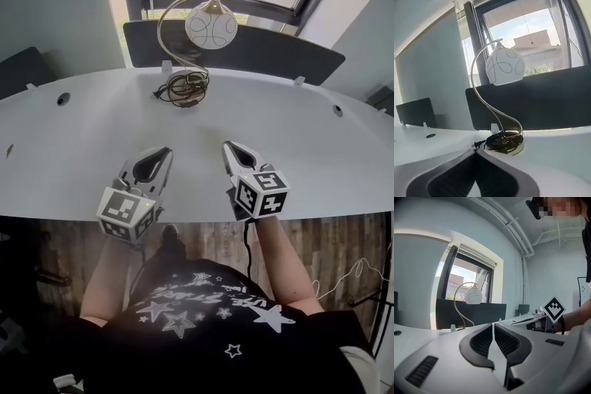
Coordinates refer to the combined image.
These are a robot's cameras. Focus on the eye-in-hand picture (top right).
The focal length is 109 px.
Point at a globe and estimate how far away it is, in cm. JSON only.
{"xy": [505, 67], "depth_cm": 30.4}
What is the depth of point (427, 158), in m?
0.404
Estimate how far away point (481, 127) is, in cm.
56.4
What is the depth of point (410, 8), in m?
0.778
